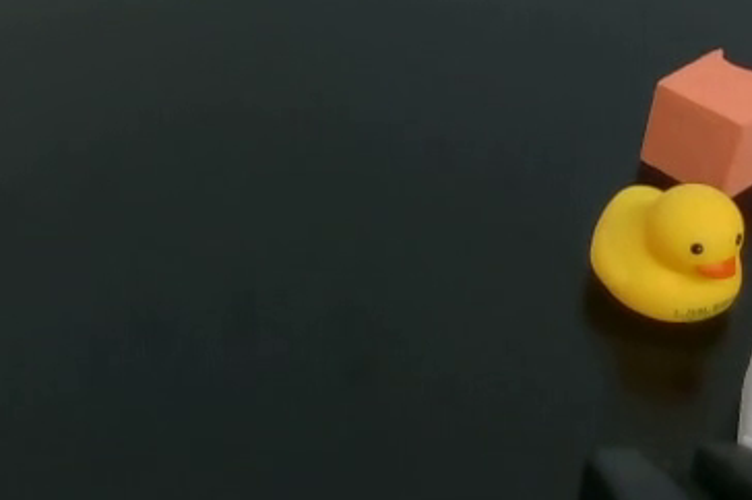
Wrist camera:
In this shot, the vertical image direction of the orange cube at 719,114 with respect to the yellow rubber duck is up.
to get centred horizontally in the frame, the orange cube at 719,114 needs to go left.
